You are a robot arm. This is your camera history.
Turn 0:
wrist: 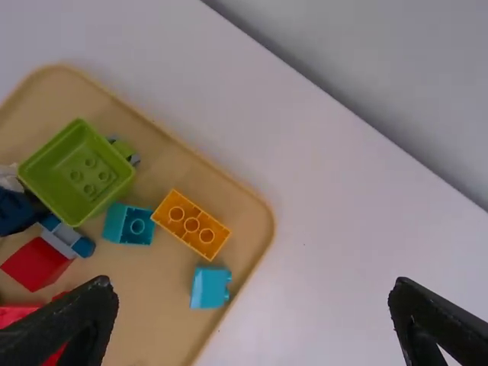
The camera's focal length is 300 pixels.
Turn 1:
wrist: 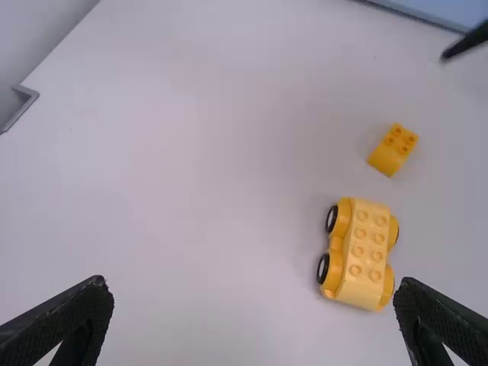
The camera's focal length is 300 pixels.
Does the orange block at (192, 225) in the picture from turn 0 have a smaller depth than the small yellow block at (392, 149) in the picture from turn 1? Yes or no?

Yes.

